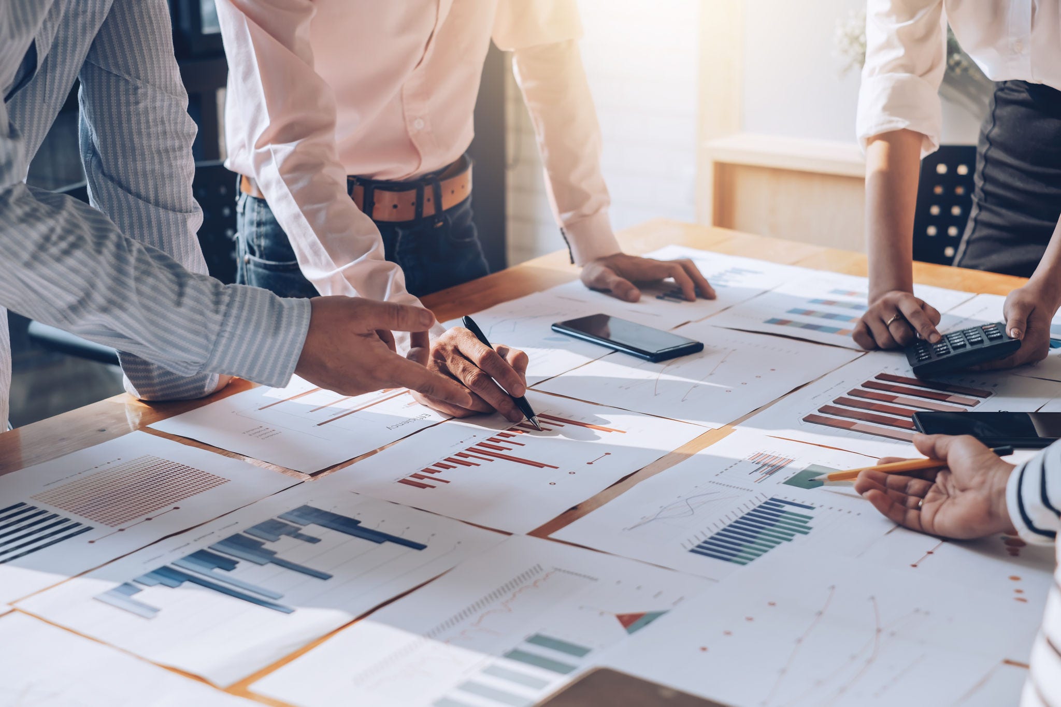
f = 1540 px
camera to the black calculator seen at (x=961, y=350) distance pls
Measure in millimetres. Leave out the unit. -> 1423
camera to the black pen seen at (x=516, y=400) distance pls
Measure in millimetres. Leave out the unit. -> 1368
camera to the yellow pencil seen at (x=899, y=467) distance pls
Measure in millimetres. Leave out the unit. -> 1199
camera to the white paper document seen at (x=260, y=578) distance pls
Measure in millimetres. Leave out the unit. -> 1108
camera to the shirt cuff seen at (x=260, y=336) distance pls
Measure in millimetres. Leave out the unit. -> 1251
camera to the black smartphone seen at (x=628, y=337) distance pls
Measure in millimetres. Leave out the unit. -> 1562
